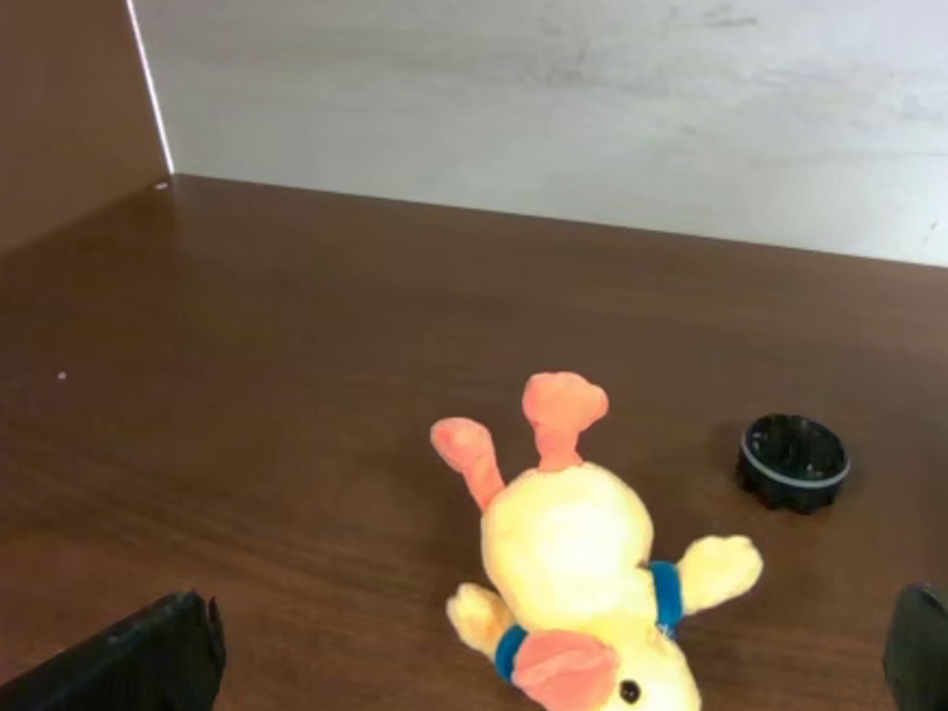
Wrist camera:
Reading this image like a line of English text, which would you reach first, the yellow plush duck or the small round black cap seen at 790,464?
the yellow plush duck
In a horizontally flipped copy of this photo, is the small round black cap seen at 790,464 to the right or left of the yellow plush duck?
left
If this scene were split into depth-ordered layers for compositing, would the layer for the yellow plush duck sit below the layer for the small round black cap seen at 790,464?
no
Which statement about distance from the camera is false: the yellow plush duck is nearer or the small round black cap seen at 790,464 is nearer?
the small round black cap is nearer
